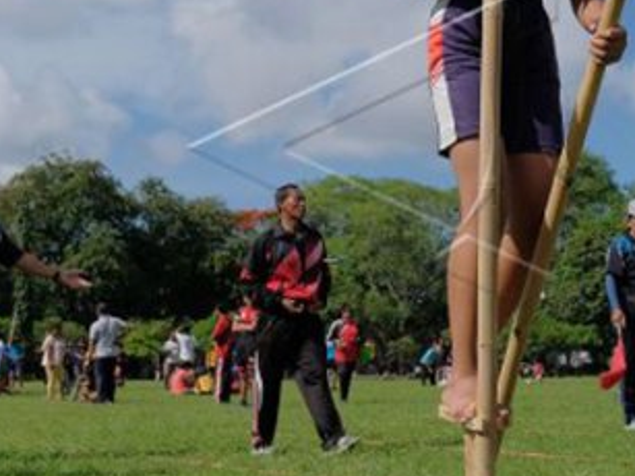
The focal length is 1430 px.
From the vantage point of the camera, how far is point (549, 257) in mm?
4614

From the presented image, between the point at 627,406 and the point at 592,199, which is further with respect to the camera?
the point at 592,199

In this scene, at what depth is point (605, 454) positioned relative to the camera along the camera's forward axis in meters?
9.30

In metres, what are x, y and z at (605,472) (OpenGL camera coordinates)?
(1.53, -1.24, -7.66)

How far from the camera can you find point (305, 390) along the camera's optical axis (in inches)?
422

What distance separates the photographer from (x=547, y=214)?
4.48 meters

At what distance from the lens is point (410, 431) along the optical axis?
13.5 metres

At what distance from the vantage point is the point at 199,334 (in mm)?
69884

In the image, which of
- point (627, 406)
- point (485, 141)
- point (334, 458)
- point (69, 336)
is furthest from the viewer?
point (69, 336)

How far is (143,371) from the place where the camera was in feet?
232

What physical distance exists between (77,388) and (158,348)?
30800 mm

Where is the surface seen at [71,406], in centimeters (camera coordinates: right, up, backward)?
(-433, -296, -2570)

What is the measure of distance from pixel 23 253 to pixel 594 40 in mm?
6686

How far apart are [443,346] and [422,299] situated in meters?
20.5

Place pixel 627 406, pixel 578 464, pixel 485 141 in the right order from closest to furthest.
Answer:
1. pixel 485 141
2. pixel 578 464
3. pixel 627 406

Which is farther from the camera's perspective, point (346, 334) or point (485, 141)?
point (346, 334)

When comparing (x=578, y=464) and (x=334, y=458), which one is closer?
(x=578, y=464)

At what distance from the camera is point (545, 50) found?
4.89m

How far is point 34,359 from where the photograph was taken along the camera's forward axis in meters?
75.1

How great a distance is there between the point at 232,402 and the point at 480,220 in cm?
2222

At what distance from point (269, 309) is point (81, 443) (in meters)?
2.82

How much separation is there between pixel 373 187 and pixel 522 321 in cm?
73

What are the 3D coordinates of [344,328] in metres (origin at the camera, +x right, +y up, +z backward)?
(0.50, -1.64, -26.44)
